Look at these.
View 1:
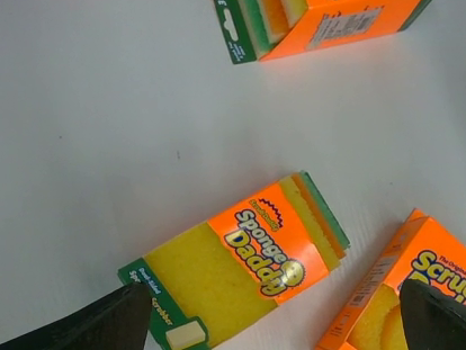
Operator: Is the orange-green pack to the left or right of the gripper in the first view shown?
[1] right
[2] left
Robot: 1
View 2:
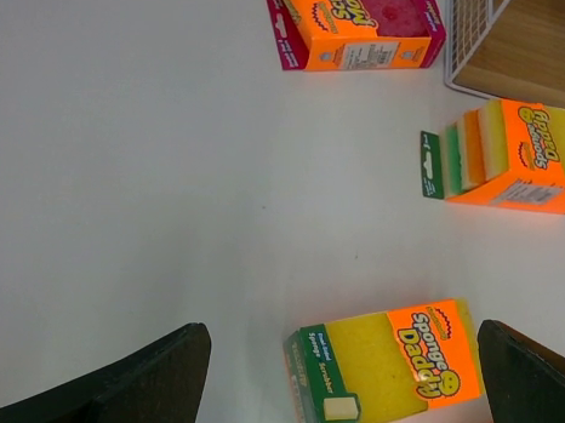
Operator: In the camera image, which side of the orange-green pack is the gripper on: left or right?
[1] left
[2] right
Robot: 1
